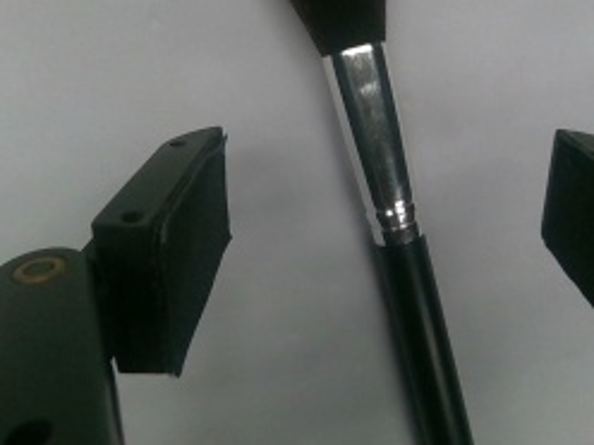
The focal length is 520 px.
Q1. What width must the gripper clear to close on the chrome ferrule?
A1. 1.3 cm

Q2. Work out how long the chrome ferrule is.
A2. 4.7 cm

